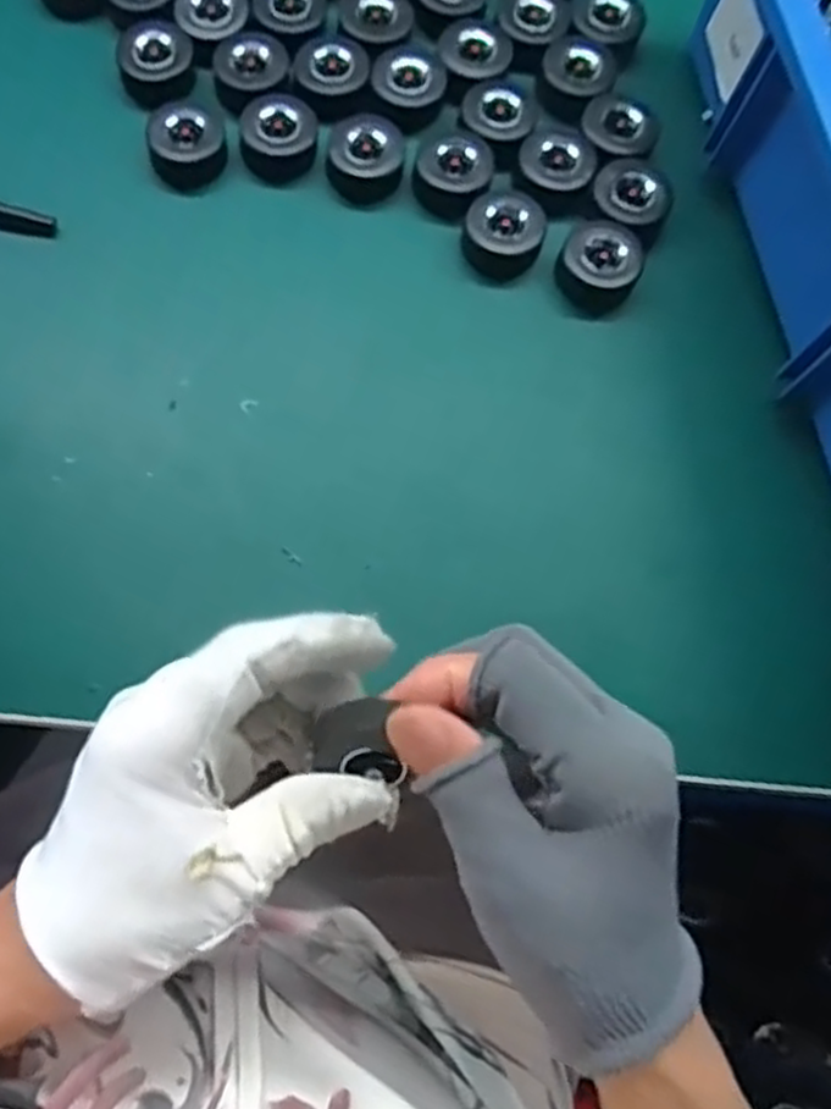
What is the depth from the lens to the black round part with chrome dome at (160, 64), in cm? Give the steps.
Edge pixels: (155, 19), (155, 108)
True span parallel to the image plane ≈ 4.4 cm
Apparent span = 108 − 19 = 89 px
Focal length ≈ 900 px
Distance from the camera = focal length × true span / apparent span = 900 × 4.4 / 89 = 44.5 cm
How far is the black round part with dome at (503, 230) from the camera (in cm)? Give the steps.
Edge pixels: (503, 190), (503, 282)
True span parallel to the image plane ≈ 4.3 cm
Apparent span = 282 − 190 = 92 px
Distance from the camera = focal length × true span / apparent span = 900 × 4.3 / 92 = 42.1 cm
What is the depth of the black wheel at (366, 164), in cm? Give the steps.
Edge pixels: (365, 113), (365, 205)
True span parallel to the image plane ≈ 4.5 cm
Apparent span = 205 − 113 = 92 px
Distance from the camera = focal length × true span / apparent span = 900 × 4.5 / 92 = 44.0 cm
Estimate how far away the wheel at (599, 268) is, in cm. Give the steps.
Edge pixels: (623, 226), (574, 306)
True span parallel to the image plane ≈ 4.4 cm
Apparent span = √((623 − 574)² + (306 − 226)²) = 94 px
Distance from the camera = focal length × true span / apparent span = 900 × 4.4 / 94 = 42.1 cm
